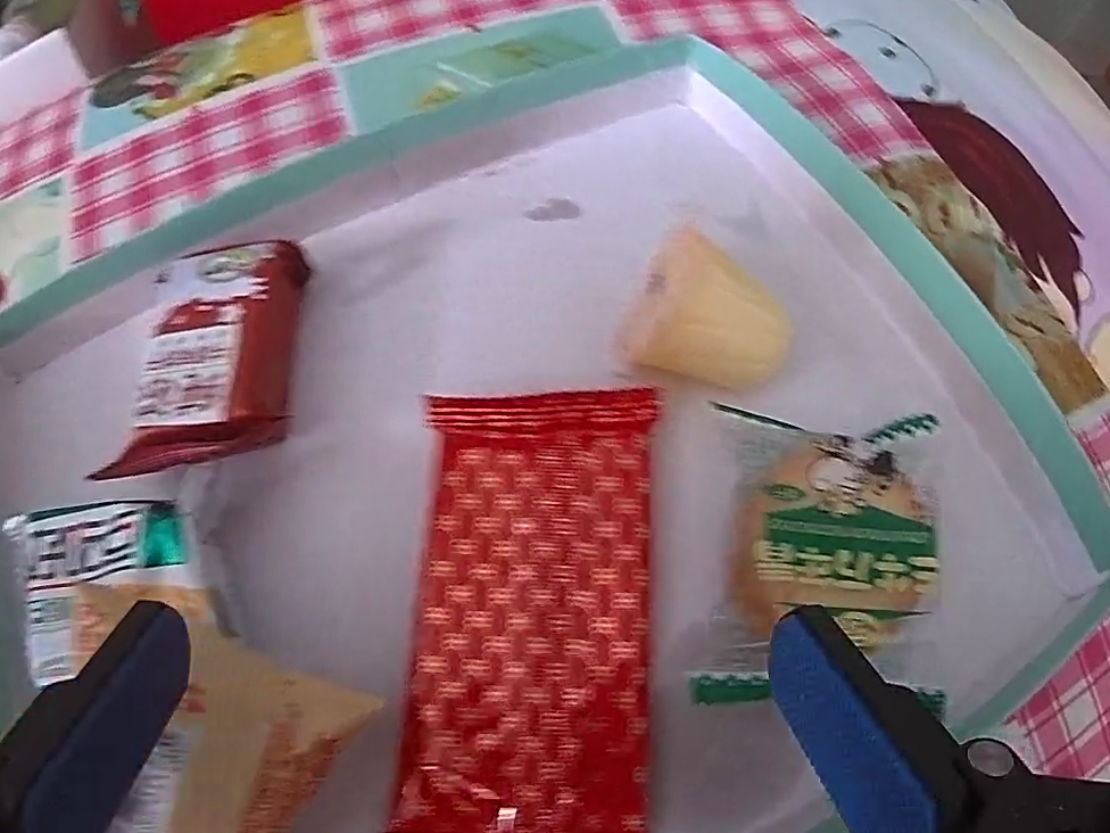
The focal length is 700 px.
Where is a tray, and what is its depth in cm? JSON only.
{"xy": [1017, 384], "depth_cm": 15.0}
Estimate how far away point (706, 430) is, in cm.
18.3
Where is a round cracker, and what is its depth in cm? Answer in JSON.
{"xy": [838, 546], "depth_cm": 14.1}
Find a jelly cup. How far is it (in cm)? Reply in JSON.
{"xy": [700, 319], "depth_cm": 16.8}
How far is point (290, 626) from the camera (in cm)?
17.3
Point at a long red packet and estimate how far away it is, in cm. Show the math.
Pixel: (527, 626)
Endpoints: (411, 633), (650, 638)
Size in pixels = sqrt((650 - 411)^2 + (638 - 633)^2) = 239 px
Real size ≈ 5.5 cm
Distance = focal length * real size / size in pixels = 700 * 5.5 / 239 = 16.1 cm
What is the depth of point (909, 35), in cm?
25.7
